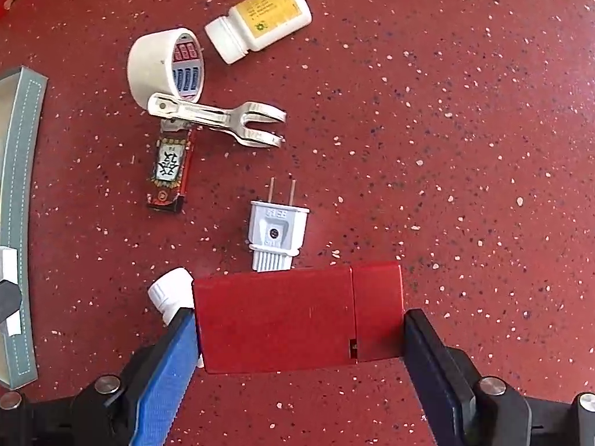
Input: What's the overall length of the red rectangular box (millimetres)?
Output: 66 mm.
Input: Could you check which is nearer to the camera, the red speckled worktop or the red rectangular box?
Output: The red rectangular box.
